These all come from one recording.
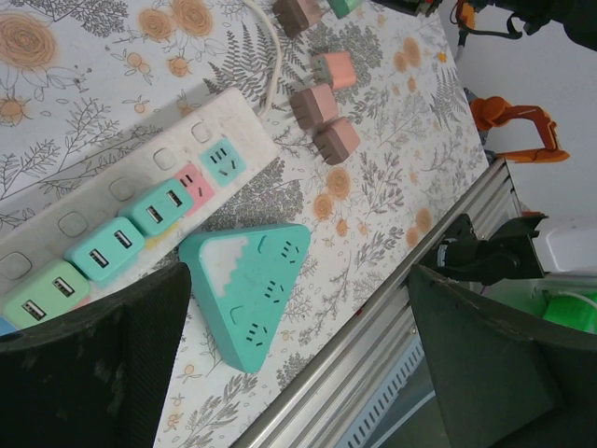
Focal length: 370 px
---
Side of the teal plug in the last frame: left.
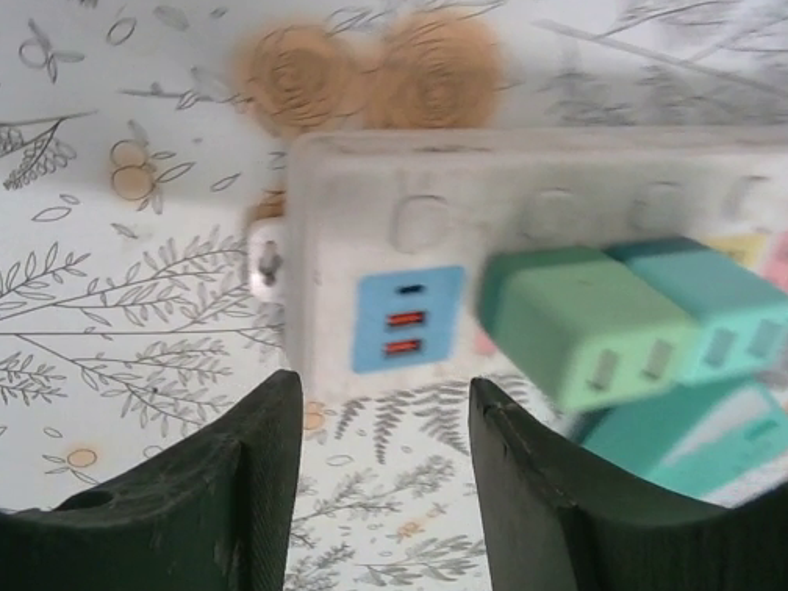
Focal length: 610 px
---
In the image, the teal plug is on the right.
